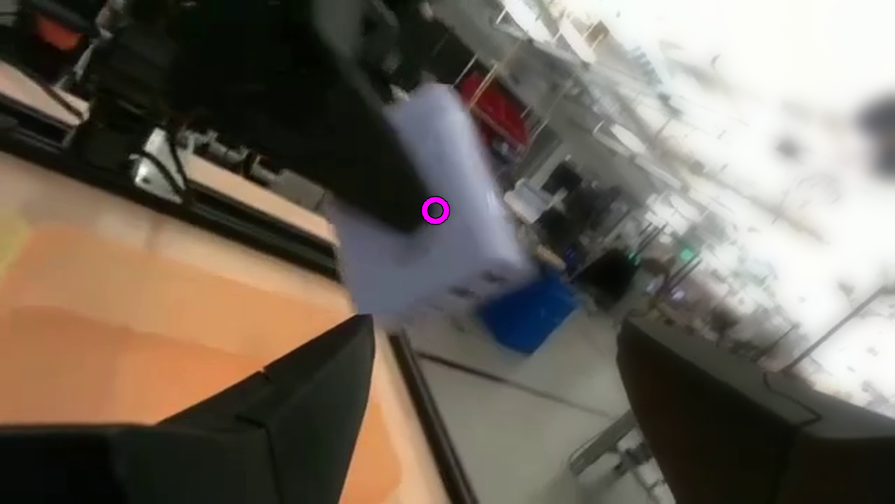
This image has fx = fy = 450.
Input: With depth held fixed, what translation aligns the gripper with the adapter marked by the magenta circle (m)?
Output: Left: 0.014 metres / up: 0.024 metres.
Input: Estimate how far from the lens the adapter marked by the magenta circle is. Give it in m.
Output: 0.123 metres.
